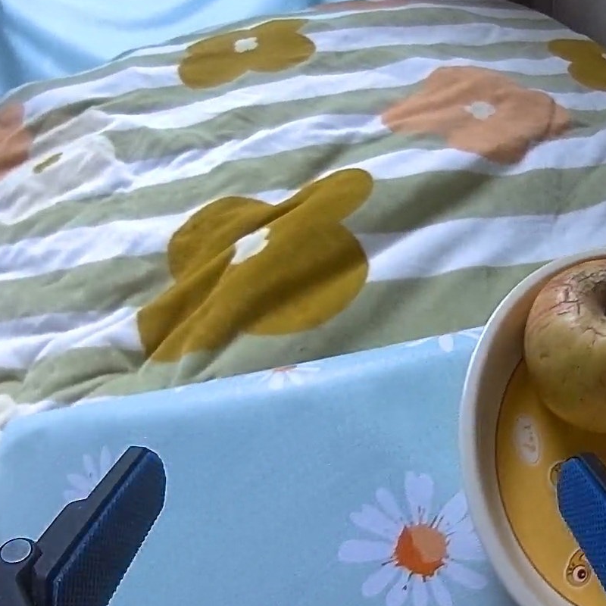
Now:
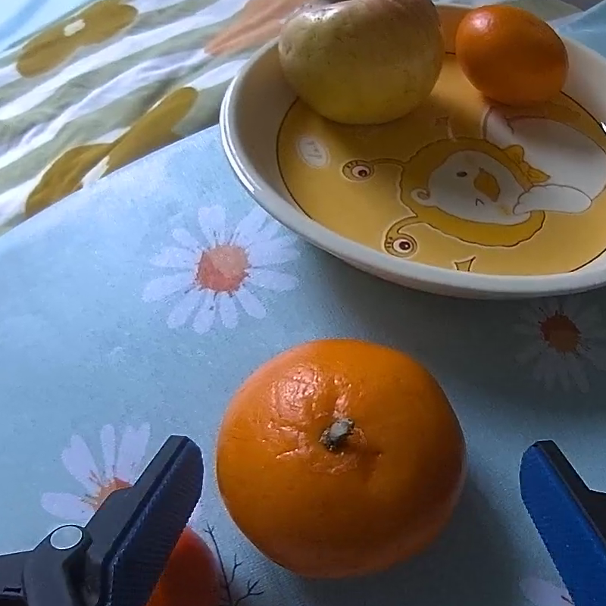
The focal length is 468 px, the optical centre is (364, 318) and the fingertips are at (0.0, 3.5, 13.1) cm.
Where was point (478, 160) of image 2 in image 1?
out of view
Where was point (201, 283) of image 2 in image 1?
[399, 559]
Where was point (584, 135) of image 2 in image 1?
out of view
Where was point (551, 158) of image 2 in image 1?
out of view
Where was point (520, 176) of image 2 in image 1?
out of view
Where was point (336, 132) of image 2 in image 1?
[553, 422]
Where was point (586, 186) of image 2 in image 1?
out of view
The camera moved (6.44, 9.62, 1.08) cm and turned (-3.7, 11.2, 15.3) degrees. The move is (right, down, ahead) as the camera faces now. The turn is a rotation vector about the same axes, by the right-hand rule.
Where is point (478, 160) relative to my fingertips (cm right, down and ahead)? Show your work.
In image 1: out of view, so can't triangulate
Depth by eye ~ 19.0 cm
Right of the camera ~ 4.9 cm
Down from the camera ~ -6.8 cm
Offset = (right, down, depth) - fingertips = (4.9, -6.8, 19.0) - (0.0, 3.5, 13.1) = (4.9, -10.3, 5.9) cm
Is that point where the fingertips would close? no
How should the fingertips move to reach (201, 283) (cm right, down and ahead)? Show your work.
In image 1: (399, 559)
Lens distortion: too large to triangulate
Depth by eye ~ 16.7 cm
Right of the camera ~ -6.1 cm
Down from the camera ~ -1.3 cm
Offset = (right, down, depth) - fingertips = (-6.1, -1.3, 16.7) - (0.0, 3.5, 13.1) = (-6.1, -4.8, 3.6) cm
Is that point where the fingertips would close? no
